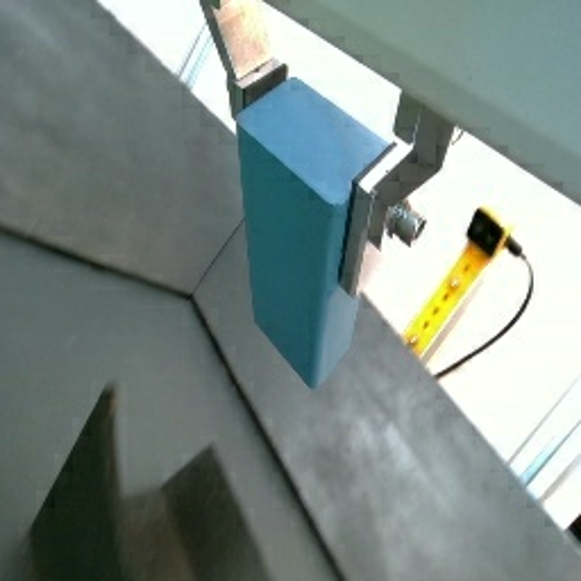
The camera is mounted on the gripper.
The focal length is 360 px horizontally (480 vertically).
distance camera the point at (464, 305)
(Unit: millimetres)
Close to 513 mm.
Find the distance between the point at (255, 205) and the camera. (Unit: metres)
The point at (255, 205) sits about 0.141 m away.
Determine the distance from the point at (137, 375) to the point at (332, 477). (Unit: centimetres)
approx 20.2 cm
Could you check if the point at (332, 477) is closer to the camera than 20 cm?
no
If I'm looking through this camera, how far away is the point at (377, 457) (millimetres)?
I'd say 370 mm.
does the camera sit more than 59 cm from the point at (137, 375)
no
